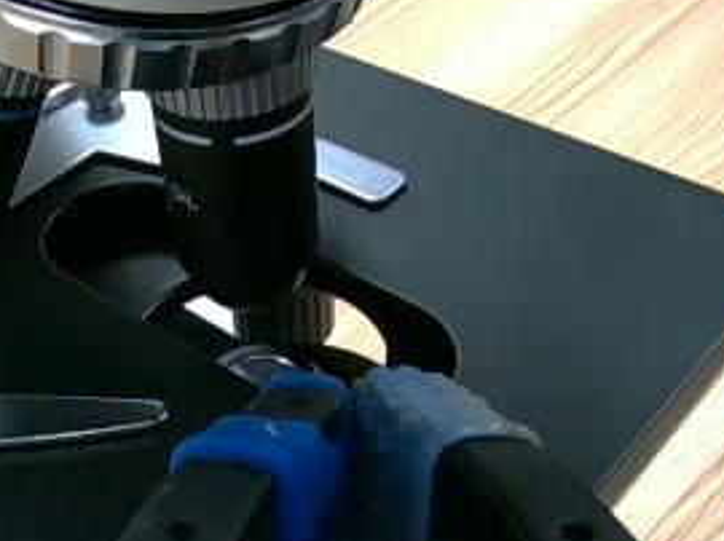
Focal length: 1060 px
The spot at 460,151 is 18.5 cm above the tabletop.
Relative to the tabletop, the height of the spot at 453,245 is 18.5 cm.
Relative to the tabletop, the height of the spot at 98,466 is 18.4 cm.
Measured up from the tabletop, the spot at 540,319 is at 18.4 cm.
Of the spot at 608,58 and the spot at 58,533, the spot at 608,58 is lower.
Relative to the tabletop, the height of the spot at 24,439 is 18.6 cm.
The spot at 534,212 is 18.5 cm above the tabletop.
